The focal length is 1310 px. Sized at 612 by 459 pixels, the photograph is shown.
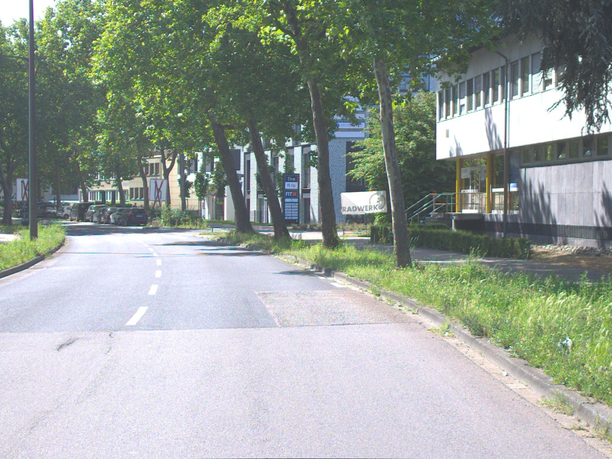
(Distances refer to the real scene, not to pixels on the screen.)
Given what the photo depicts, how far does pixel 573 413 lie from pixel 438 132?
2539 inches

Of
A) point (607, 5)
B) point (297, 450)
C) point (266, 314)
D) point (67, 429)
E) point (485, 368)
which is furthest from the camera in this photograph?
point (607, 5)

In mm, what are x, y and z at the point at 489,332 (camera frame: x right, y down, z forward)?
(1831, 1019, 13122)

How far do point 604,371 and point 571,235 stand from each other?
3933 cm

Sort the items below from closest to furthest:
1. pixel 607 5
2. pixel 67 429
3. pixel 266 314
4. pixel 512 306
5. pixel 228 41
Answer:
pixel 67 429 → pixel 512 306 → pixel 266 314 → pixel 607 5 → pixel 228 41

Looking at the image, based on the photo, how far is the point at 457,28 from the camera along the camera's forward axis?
24977 mm

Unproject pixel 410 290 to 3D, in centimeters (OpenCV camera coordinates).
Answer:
(160, 91, 1995)

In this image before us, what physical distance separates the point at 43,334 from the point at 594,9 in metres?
14.9

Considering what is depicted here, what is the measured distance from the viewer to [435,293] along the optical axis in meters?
18.3

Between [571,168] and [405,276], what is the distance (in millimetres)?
26865

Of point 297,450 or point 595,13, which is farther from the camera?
point 595,13

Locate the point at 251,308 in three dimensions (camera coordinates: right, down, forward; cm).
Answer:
(-78, 112, 1870)

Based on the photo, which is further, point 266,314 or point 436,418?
point 266,314

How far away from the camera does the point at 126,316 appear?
56.5ft

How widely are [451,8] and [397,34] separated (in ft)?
3.89

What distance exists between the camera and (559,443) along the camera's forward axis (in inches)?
322

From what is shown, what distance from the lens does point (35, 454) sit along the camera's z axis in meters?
8.00

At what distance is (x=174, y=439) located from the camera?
8387 mm

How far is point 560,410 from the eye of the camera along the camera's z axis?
9346mm

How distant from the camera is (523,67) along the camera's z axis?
53.2 metres

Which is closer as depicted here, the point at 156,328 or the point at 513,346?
the point at 513,346

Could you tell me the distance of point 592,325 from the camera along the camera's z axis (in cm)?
1275

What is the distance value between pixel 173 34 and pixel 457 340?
33307 millimetres
